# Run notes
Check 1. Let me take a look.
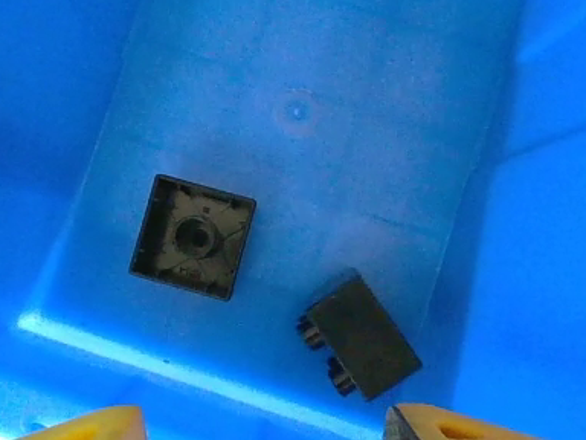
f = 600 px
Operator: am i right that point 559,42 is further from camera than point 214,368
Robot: nope
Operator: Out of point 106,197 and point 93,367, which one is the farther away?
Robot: Looks like point 106,197.
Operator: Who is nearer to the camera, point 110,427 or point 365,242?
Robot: Point 110,427.
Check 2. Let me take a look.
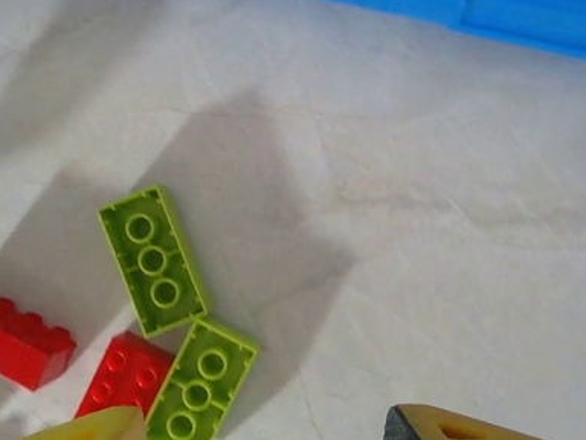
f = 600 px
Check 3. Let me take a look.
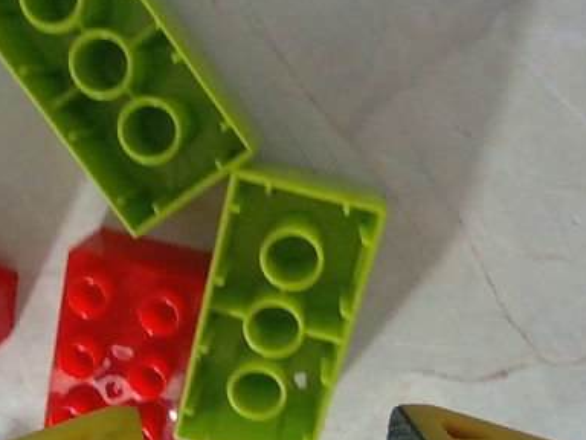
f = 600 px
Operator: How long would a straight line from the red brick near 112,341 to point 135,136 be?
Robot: ~4.6 cm
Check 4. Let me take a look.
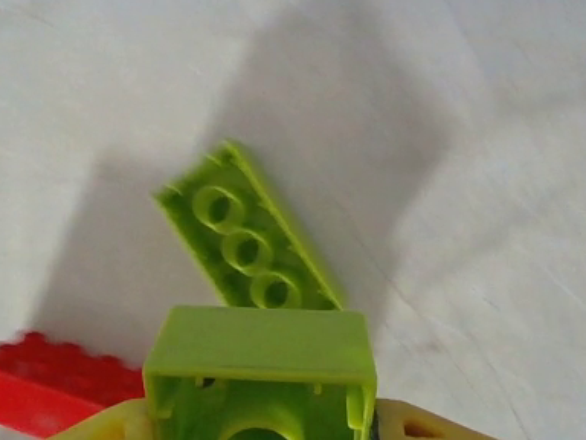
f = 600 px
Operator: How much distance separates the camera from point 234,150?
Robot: Approximately 18.6 cm.
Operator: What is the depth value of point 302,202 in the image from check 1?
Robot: It's about 20.4 cm away.
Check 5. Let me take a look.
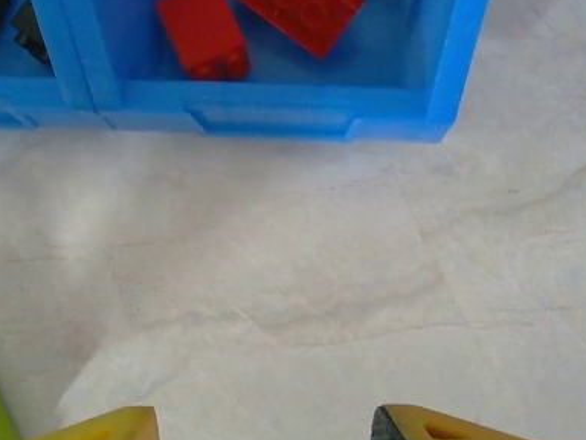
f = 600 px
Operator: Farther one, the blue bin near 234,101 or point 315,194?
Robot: Point 315,194.
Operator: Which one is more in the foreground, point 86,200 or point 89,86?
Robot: Pretty sure it's point 89,86.
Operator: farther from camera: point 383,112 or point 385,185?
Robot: That would be point 385,185.
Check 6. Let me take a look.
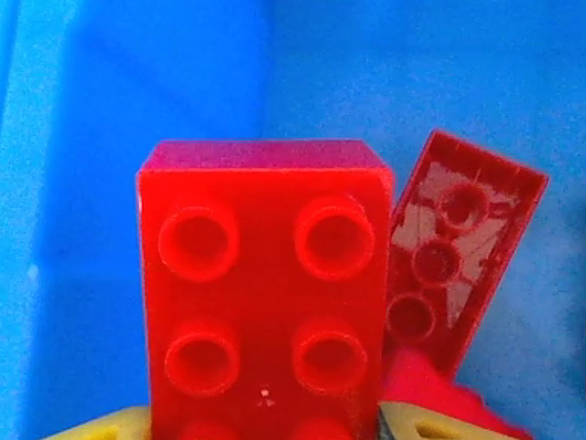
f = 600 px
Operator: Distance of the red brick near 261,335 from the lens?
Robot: I'd say 7.8 cm.
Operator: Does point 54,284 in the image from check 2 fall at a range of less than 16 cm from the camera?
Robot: nope
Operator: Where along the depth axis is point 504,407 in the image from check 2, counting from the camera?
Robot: The camera is 28.7 cm from point 504,407 in the image from check 2.
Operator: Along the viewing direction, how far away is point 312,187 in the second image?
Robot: Point 312,187 in the second image sits about 29.2 cm away.
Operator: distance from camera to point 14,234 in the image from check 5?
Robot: It's roughly 30.3 cm from the lens.
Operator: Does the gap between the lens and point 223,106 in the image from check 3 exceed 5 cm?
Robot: yep
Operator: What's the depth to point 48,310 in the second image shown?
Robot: 29.6 cm from the camera.
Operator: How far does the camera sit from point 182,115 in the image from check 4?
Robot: Somewhere near 21.0 cm.
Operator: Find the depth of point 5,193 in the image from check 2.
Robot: It's about 29.8 cm away.
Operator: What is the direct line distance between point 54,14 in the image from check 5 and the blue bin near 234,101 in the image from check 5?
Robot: ~7.8 cm
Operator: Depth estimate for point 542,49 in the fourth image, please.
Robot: I'd say 19.1 cm.
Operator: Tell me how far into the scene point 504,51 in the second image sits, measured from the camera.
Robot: Approximately 29.0 cm.
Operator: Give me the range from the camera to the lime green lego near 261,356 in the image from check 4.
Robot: Maybe 8.4 cm.
